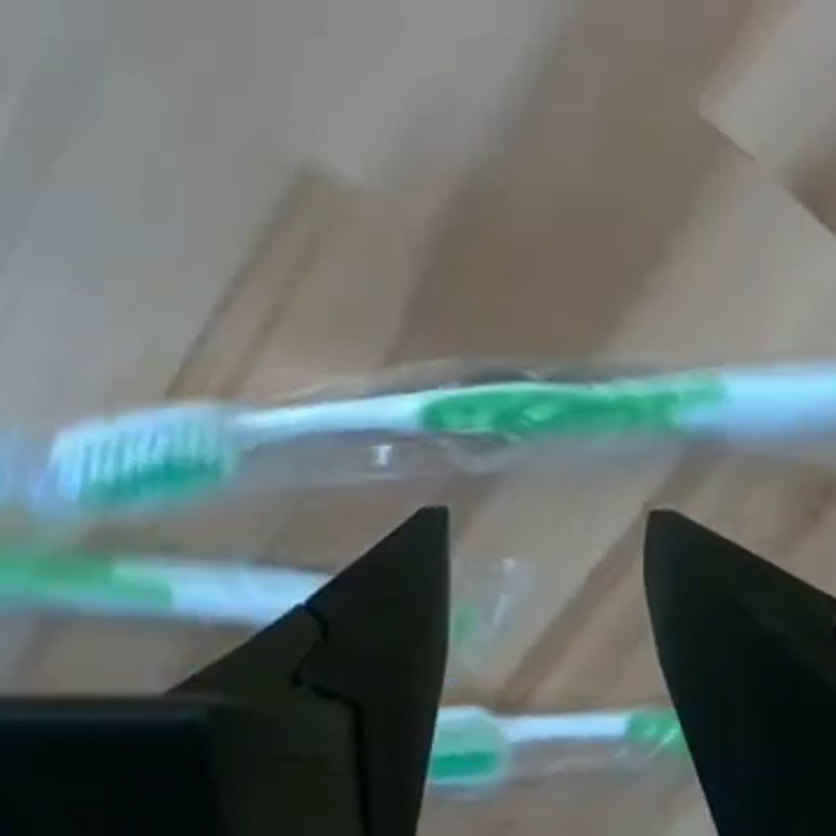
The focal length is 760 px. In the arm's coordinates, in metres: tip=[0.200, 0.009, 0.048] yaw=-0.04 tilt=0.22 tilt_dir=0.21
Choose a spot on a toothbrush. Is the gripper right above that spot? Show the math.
Toothbrush: pixel (154, 456)
Spot straight below the gripper: (477, 444)
Gap right in the picture ≈ -0.064 m
Gap up in the picture ≈ 0.001 m
Picture right, in the arm's axes = (cos(yaw), sin(yaw)) = (cos(-0.04), sin(-0.04)) = (0.999, -0.040)
Picture up, in the arm's axes = (-sin(yaw), cos(yaw)) = (0.040, 0.999)
Move = gap right × picture right + gap up × picture up = -0.064 × (0.999, -0.040) + 0.001 × (0.040, 0.999) = (-0.064, 0.004) m
Goal = tip + move = (0.200, 0.009) + (-0.064, 0.004) = (0.136, 0.013) m
Distance to move = √((-0.064)² + 0.004²) = 0.064 m
Lined up (within 0.02 m)? 0.064 ≥ 0.02, so no
